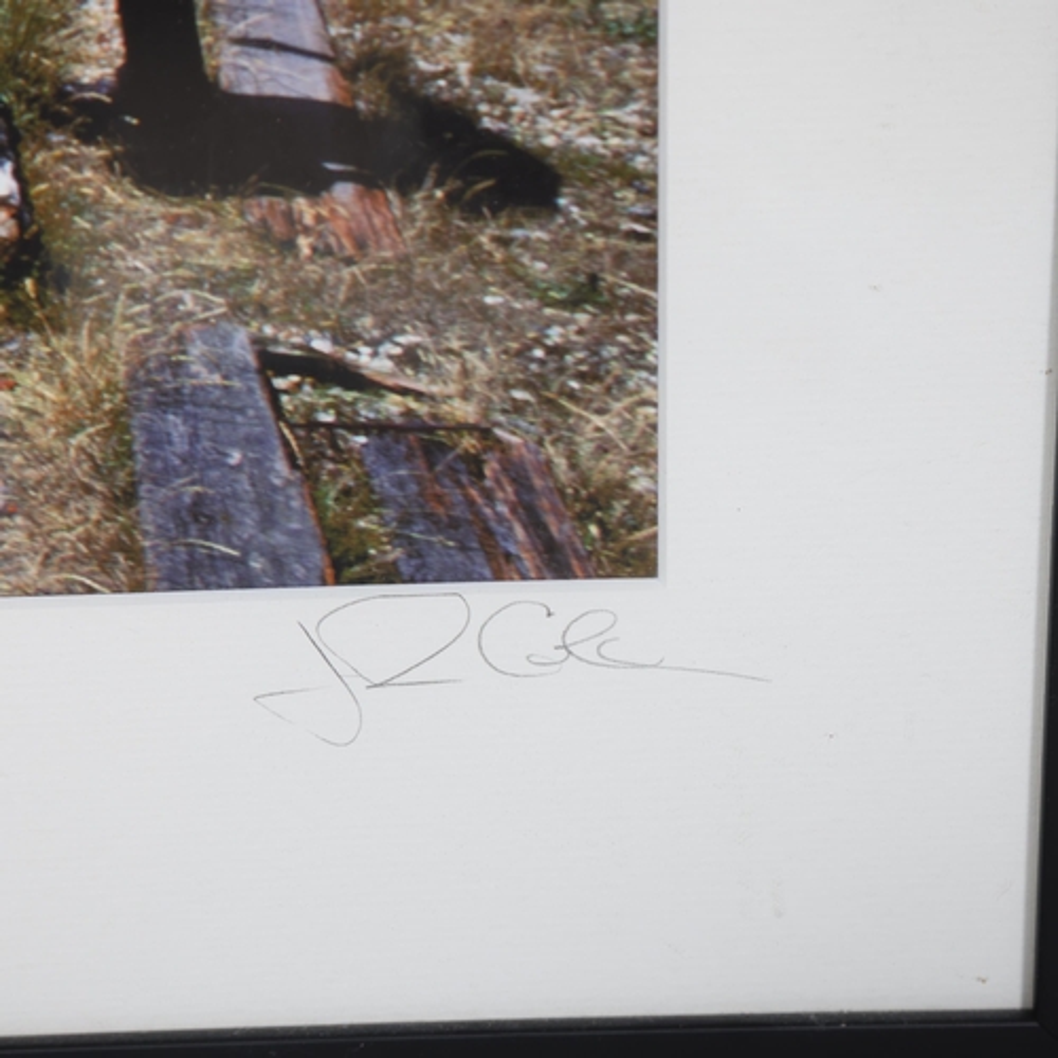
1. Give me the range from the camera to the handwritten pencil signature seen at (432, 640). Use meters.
Somewhere near 0.221 m.
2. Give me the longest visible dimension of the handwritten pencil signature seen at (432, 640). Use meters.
Probably 0.074 m.
